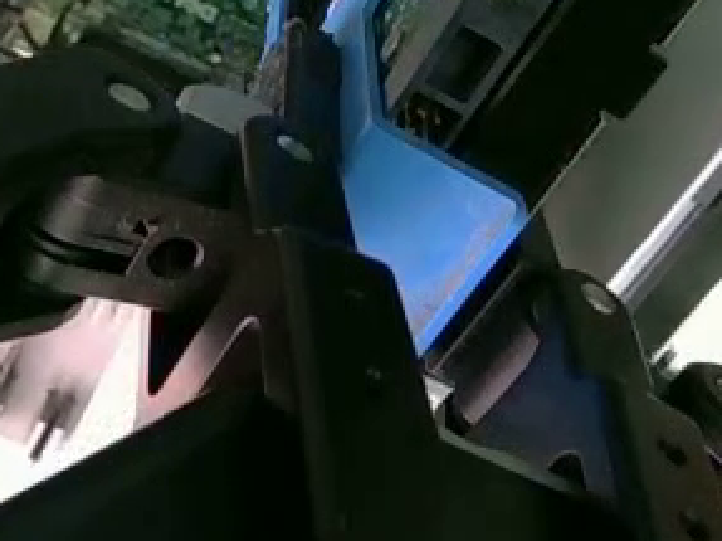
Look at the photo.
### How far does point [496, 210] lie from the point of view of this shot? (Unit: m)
approximately 0.13 meters

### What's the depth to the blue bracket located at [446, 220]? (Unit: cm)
approximately 13 centimeters

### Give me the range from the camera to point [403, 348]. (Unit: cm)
approximately 9 centimeters

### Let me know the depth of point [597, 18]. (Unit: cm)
approximately 12 centimeters

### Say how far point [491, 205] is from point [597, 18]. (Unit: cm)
approximately 3 centimeters

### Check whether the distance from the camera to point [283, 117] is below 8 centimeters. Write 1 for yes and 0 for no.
0

